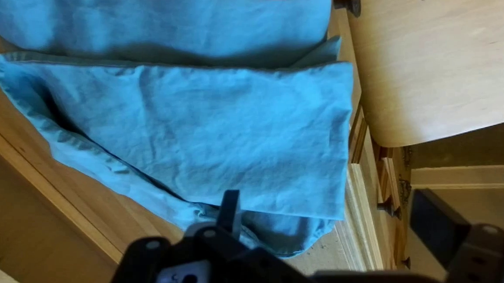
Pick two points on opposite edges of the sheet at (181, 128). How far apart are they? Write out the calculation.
Real size: about 25.9 cm
Edges: (36, 128), (349, 128)
Apparent size = 349 - 36 = 313 px
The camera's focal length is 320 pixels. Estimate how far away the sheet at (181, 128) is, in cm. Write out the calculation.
Distance from the camera = focal length * real size / apparent size = 320 * 25.9 / 313 = 26.5 cm
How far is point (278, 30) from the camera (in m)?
0.215
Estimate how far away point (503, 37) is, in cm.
49.0
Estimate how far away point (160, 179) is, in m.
0.306
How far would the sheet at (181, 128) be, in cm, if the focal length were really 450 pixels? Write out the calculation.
Distance from the camera = focal length * real size / apparent size = 450 * 25.9 / 313 = 37.2 cm
